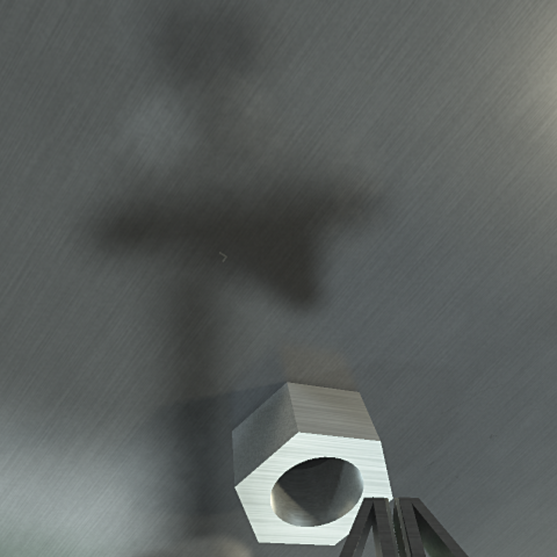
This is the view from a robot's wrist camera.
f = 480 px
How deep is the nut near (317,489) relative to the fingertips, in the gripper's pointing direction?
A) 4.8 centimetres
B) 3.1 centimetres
B)
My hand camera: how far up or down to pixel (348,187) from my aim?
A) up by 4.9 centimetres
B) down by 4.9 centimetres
A)
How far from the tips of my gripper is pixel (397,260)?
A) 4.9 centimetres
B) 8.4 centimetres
A)
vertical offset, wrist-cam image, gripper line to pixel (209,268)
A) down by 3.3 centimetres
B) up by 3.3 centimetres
B)
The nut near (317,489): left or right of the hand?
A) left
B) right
A)
